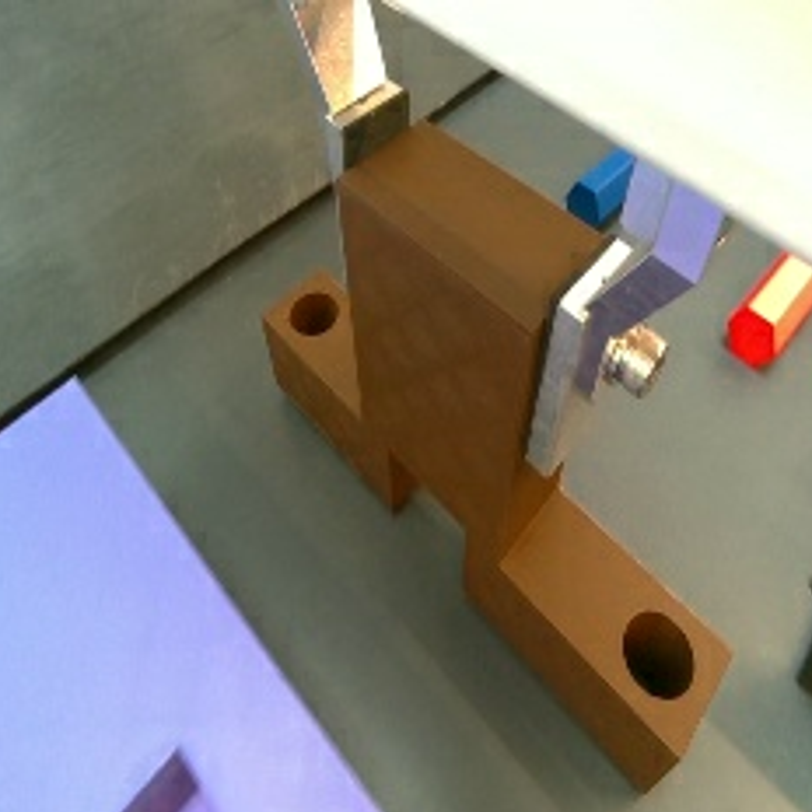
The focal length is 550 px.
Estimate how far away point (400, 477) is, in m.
0.201
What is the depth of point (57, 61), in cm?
23.5
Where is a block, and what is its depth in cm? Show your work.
Position in the image: (761, 327)
Edges: (751, 294), (796, 327)
Span in the image = sqrt((796 - 751)^2 + (327 - 294)^2) = 56 px
Actual span: about 2.3 cm
Distance = focal length * actual span / span in the image = 550 * 2.3 / 56 = 22.6 cm
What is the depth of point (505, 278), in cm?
12.7
